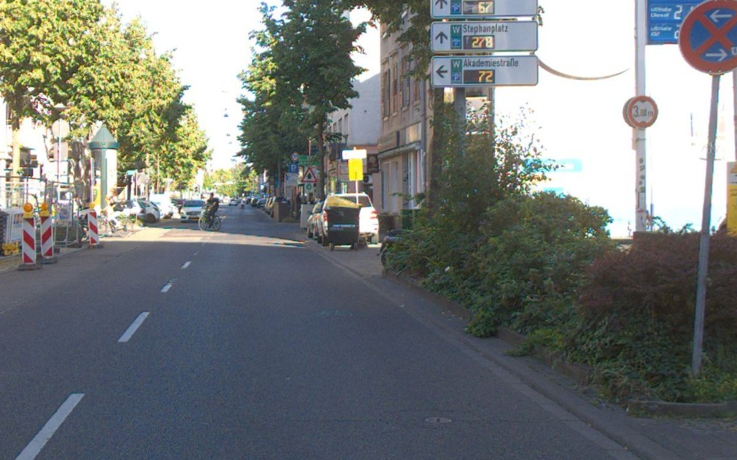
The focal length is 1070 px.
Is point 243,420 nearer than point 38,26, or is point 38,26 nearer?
point 243,420

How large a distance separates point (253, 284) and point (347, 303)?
160 inches

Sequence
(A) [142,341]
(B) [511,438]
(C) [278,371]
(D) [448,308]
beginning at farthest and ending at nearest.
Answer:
(D) [448,308] → (A) [142,341] → (C) [278,371] → (B) [511,438]

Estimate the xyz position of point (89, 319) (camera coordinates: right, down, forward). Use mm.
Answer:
(-3673, 1124, 13898)

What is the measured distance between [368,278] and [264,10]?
2631 centimetres

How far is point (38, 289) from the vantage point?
18.4m

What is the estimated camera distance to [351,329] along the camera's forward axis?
509 inches

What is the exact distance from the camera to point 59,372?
9.49 metres

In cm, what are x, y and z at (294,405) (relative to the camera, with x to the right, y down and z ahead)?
(-57, 127, 817)

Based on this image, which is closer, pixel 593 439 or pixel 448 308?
pixel 593 439

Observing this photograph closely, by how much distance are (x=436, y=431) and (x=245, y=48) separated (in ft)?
128

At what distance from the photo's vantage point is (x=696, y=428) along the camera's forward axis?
289 inches

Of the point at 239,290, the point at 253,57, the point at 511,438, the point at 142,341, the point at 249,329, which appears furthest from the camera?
the point at 253,57

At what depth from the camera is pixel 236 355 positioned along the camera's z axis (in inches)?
414

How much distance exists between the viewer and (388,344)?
11665 millimetres

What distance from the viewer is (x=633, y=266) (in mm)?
9160

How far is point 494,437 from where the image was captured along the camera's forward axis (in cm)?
719

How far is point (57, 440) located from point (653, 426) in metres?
3.95

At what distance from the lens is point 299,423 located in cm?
739

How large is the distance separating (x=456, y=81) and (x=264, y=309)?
5635mm

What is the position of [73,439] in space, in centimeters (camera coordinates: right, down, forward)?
(-190, 129, 681)

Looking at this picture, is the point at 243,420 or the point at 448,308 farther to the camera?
the point at 448,308

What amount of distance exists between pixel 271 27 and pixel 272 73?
7.41ft
